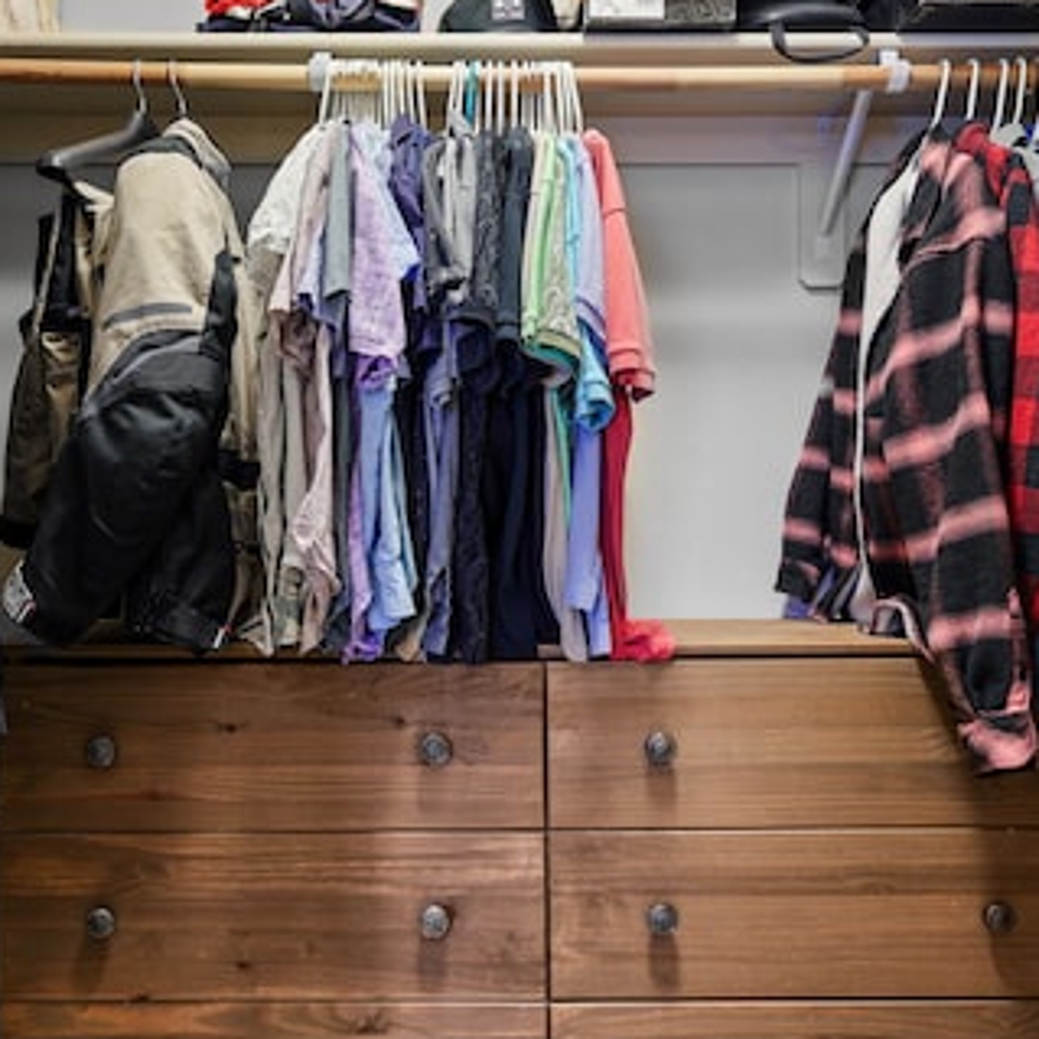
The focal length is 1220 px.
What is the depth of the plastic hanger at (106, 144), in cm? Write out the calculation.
Edge pixels: (142, 62), (35, 171)
Actual span: about 19.8 cm
Apparent span = sqrt((142 - 35)^2 + (171 - 62)^2) = 153 px
Depth = focal length * actual span / apparent span = 1220 * 19.8 / 153 = 157.9 cm
